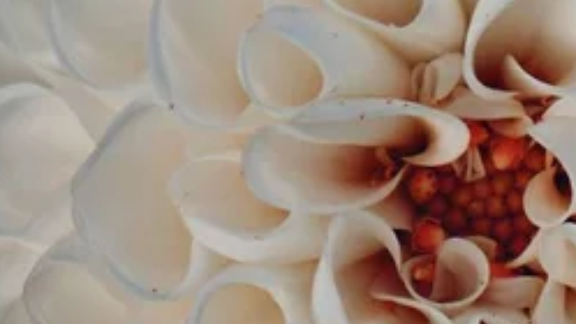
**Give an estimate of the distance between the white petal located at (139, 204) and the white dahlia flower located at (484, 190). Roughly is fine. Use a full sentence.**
distance from the white petal located at (139, 204) to the white dahlia flower located at (484, 190) is roughly 1 inch

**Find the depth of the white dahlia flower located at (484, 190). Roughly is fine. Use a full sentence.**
The camera's distance to the white dahlia flower located at (484, 190) comes out to 7 inches.

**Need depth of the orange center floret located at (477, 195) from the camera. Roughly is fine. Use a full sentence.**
The camera's distance to the orange center floret located at (477, 195) comes out to 7 inches.

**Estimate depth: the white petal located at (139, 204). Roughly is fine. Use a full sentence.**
The white petal located at (139, 204) sits 7 inches from the camera.

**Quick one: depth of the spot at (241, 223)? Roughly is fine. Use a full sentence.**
Seen from the camera, the spot at (241, 223) lies at a depth of 7 inches.

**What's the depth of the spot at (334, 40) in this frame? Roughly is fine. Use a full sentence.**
The camera sees the spot at (334, 40) at a depth of 7 inches.

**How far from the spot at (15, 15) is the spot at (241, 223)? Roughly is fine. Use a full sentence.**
Taking depth into account, the spot at (241, 223) and the spot at (15, 15) are 1 inch apart.

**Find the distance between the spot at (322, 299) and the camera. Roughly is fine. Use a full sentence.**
The depth of the spot at (322, 299) is 7 inches.

